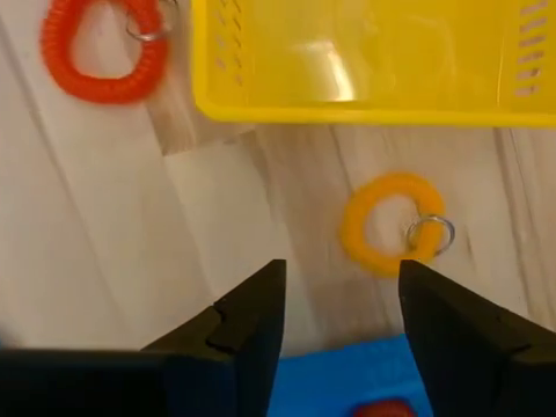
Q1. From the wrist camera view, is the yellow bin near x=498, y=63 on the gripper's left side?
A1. No.

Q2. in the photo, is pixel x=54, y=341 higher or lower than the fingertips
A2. Lower.

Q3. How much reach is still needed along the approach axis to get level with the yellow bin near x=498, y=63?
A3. Around 9.7cm.

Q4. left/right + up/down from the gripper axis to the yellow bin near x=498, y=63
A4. Right 8.0cm, up 5.9cm.

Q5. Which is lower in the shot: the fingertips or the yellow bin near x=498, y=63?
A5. The fingertips.

